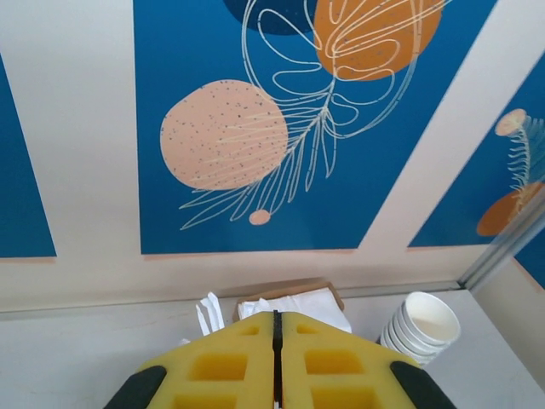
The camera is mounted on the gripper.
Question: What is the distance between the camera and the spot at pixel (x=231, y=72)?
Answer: 392 mm

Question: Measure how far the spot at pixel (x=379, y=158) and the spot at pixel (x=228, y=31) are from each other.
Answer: 303 mm

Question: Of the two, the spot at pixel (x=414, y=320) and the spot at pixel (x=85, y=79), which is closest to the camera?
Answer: the spot at pixel (x=85, y=79)

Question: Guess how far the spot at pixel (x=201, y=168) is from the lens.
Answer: 472 mm

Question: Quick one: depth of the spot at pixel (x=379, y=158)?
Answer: 537 mm

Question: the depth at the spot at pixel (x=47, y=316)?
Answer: 576 mm

